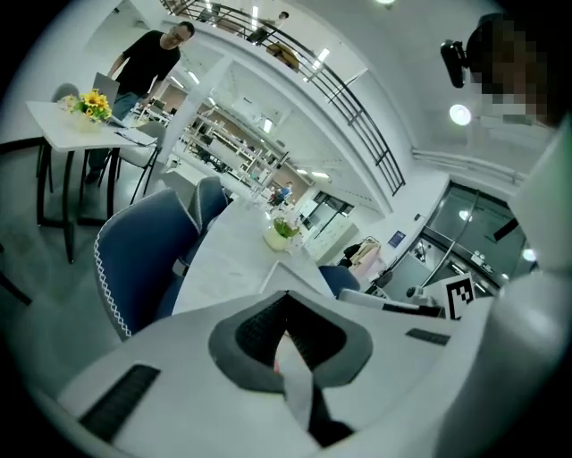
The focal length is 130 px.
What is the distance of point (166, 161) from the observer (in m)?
1.936

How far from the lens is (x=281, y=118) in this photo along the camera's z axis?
3.031 meters

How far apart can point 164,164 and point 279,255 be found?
288.6 cm

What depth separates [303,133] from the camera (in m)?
3.225

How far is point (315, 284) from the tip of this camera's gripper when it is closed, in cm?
59.2

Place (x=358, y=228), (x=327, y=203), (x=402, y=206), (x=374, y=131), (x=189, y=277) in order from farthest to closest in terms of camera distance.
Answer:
(x=327, y=203), (x=358, y=228), (x=402, y=206), (x=374, y=131), (x=189, y=277)

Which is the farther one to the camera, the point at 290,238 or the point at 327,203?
the point at 327,203

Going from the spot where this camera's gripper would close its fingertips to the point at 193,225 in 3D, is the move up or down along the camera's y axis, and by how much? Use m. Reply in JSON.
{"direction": "up", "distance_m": 0.062}

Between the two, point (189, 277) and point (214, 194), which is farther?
point (214, 194)

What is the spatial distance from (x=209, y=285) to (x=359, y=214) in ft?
16.261

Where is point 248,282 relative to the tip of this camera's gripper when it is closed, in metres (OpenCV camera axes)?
(-0.111, 0.102, 0.258)

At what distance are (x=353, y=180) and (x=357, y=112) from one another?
1.759m

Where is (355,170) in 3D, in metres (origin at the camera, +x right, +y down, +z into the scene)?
(1.605, -1.317, 2.747)

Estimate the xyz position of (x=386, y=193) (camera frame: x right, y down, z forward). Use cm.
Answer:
(280.1, -95.1, 316.2)

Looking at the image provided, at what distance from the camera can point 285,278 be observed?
0.483 m

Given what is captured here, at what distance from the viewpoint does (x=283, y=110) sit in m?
2.644

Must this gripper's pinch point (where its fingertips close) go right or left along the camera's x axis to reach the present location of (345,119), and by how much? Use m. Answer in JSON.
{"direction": "right", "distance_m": 1.302}

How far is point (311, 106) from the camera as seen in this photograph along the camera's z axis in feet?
6.408

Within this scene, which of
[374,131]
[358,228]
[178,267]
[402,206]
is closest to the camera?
[178,267]

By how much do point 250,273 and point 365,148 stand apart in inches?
145.78

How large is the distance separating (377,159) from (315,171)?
2267mm

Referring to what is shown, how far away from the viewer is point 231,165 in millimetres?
2294

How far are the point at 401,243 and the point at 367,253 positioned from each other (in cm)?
97.0

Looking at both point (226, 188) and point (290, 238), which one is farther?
point (226, 188)

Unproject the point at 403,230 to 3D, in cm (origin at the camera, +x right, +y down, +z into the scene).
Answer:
(310.0, 5.7, 287.5)

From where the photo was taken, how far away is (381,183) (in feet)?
9.805

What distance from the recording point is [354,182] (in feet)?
11.614
